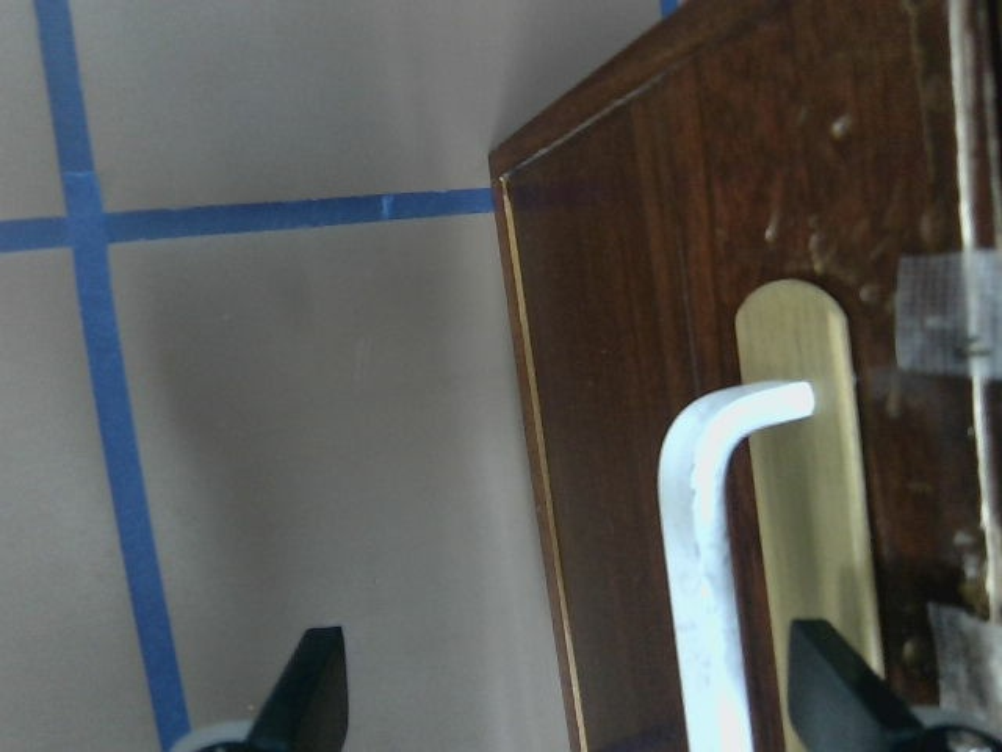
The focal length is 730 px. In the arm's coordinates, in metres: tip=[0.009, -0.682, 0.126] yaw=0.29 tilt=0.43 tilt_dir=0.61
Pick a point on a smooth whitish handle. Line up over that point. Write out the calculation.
Smooth whitish handle: at (711, 426)
Going straight down, the gripper lands at: (411, 539)
Offset right in the image ≈ 0.015 m
Offset up in the image ≈ 0.048 m
Image right, in the arm's axes = (cos(yaw), sin(yaw)) = (cos(0.29), sin(0.29)) = (0.958, 0.286)
Image up, in the arm's axes = (-sin(yaw), cos(yaw)) = (-0.286, 0.958)
Move = offset right × image right + offset up × image up = 0.015 × (0.958, 0.286) + 0.048 × (-0.286, 0.958) = (0.001, 0.050) m
Target = tip + move = (0.009, -0.682) + (0.001, 0.050) = (0.010, -0.632) m
Distance to move = √(0.001² + 0.050²) = 0.050 m
Lined up before moving (within 0.02 m)? 0.050 ≥ 0.02, so no
